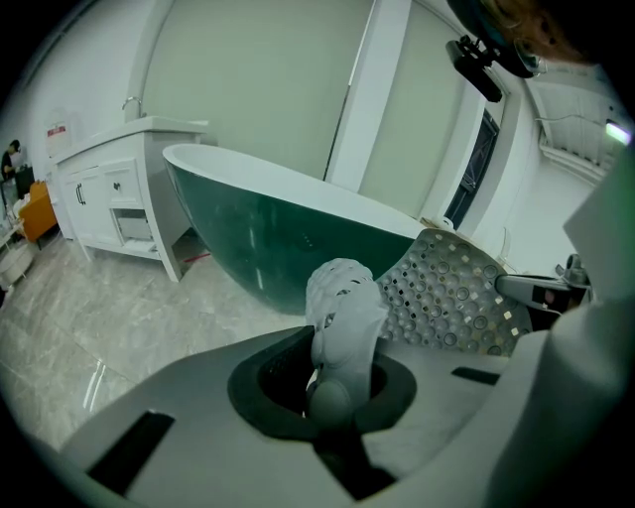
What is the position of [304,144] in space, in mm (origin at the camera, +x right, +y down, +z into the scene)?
(-83, -751, 890)

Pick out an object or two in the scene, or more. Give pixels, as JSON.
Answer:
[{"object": "white cabinet", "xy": [114, 193]}]

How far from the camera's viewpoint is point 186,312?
250 millimetres

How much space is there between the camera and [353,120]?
0.717 m

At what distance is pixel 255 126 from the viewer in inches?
30.27

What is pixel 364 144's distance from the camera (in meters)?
0.804

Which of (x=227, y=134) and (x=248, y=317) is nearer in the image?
(x=248, y=317)

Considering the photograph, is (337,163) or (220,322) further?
(337,163)

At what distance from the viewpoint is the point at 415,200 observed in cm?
120.9

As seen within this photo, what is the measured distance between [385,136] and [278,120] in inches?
29.96

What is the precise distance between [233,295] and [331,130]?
1.127m

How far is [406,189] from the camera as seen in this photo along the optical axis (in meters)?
1.135

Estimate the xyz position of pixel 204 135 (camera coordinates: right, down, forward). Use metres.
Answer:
(-0.759, -0.811, 0.719)

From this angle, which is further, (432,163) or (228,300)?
(432,163)

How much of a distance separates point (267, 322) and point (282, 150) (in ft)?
3.458

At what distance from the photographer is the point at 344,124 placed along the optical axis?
0.765 meters

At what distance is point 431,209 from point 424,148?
21.77 inches

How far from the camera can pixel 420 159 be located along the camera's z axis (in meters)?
0.989
